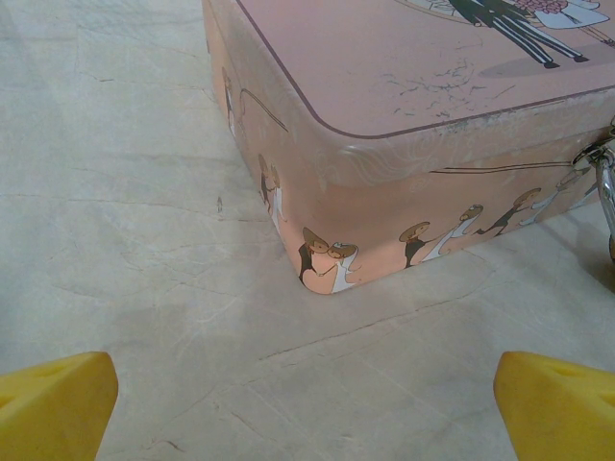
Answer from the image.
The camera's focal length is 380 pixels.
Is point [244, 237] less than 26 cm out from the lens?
Yes
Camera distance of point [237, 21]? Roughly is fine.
14 cm
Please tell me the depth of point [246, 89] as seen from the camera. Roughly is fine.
16 cm
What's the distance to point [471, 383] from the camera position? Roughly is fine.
15 cm
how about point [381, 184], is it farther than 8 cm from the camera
Yes
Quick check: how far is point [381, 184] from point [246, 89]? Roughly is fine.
8 cm
